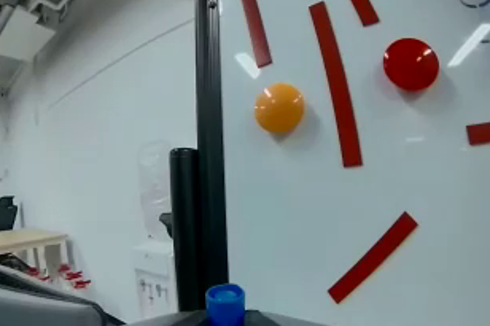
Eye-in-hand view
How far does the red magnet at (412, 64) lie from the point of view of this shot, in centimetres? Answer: 9.5 centimetres
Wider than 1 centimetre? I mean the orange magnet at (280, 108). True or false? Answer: true
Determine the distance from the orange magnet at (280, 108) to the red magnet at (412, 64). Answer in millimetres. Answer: 75 millimetres
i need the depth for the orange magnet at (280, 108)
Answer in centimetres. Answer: 13.0 centimetres
